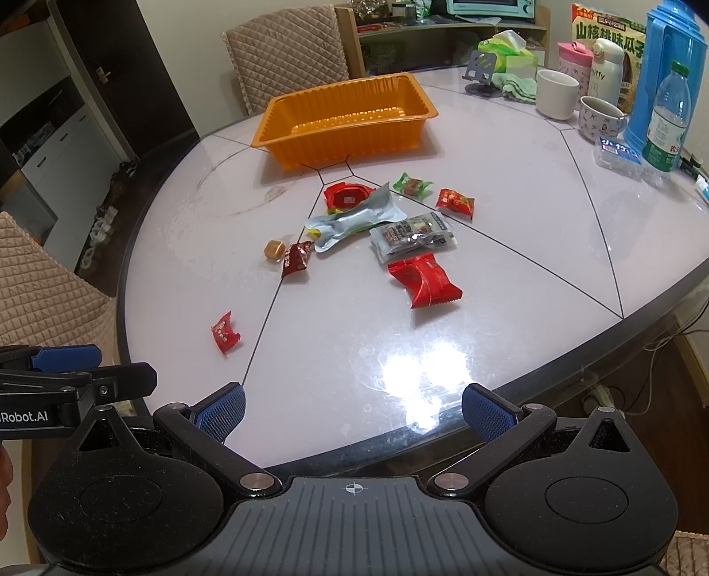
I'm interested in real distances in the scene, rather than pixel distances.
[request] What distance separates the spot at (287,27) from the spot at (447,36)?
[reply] About 80.7 cm.
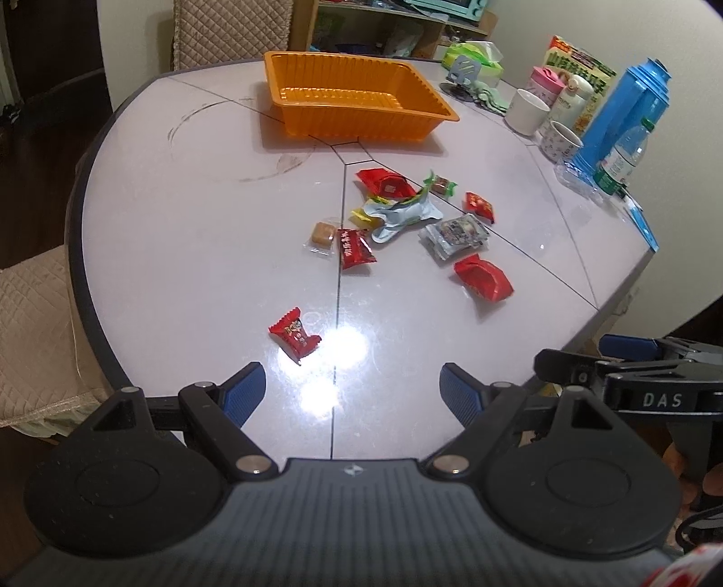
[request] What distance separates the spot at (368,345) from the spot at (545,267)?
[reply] About 28.9 cm.
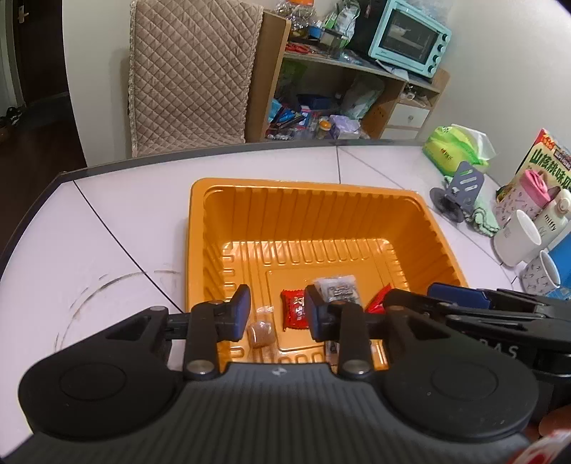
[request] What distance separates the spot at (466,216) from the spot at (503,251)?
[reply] About 10.5 cm.
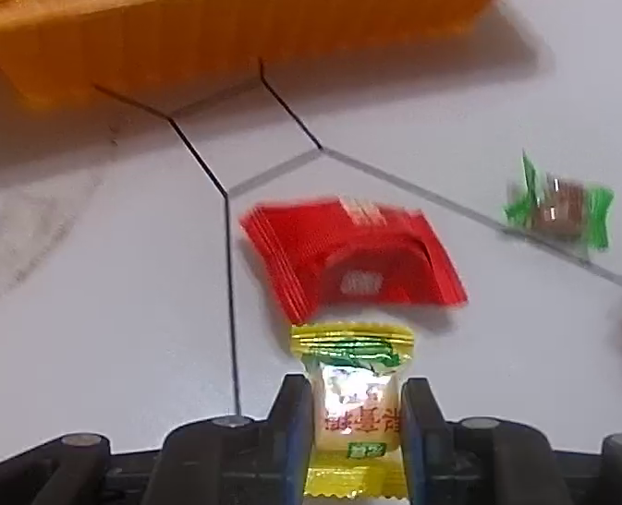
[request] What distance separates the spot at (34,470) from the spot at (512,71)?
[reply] About 28.9 cm.
